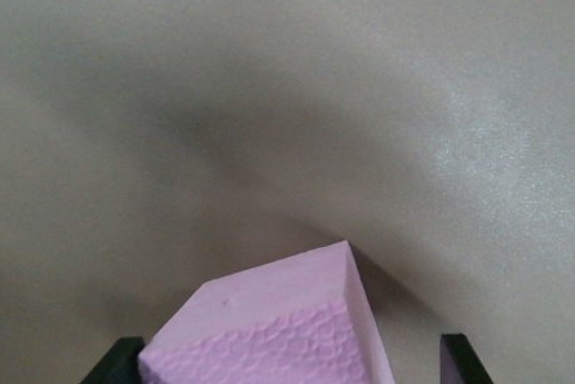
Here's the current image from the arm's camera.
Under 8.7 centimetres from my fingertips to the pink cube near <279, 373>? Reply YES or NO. YES
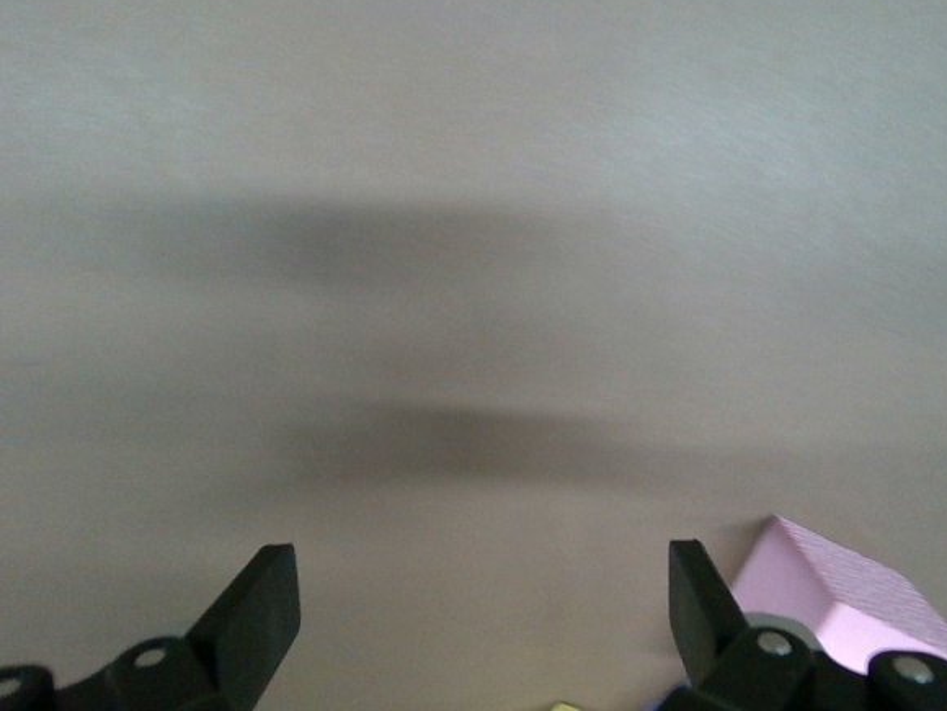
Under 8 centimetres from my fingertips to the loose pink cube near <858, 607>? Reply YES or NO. NO
